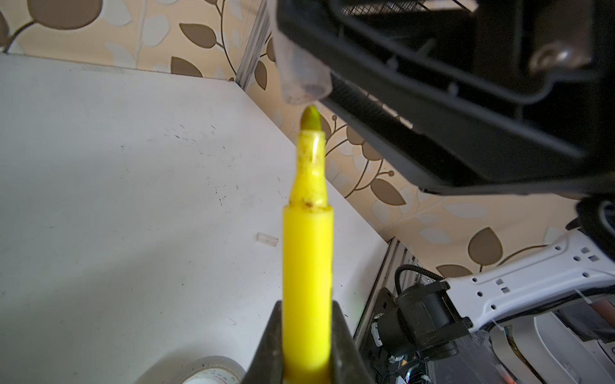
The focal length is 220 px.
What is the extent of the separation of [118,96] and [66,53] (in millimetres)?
130

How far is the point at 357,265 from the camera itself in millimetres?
481

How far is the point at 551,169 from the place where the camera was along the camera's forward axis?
0.05 m

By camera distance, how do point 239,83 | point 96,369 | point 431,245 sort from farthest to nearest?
point 239,83 → point 431,245 → point 96,369

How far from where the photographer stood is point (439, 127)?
0.06m

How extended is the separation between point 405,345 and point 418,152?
1.198ft

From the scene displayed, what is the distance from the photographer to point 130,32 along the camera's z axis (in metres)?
0.47

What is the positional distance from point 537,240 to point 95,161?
2.860 feet

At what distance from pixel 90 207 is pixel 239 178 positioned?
0.758 feet

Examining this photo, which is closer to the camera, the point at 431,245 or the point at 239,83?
the point at 431,245

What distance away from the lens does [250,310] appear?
30.3 centimetres

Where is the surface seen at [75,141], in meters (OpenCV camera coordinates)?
(-0.346, -0.071, 0.321)

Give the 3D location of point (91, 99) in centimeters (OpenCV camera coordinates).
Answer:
(-38.5, -15.4, 38.2)

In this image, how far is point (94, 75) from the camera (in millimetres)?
419

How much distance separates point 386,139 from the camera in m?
0.08

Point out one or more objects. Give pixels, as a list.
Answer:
- clear cap (300,76)
- yellow marker (307,252)

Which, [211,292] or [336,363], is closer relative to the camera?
[336,363]

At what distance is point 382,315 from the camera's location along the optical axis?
0.40 m
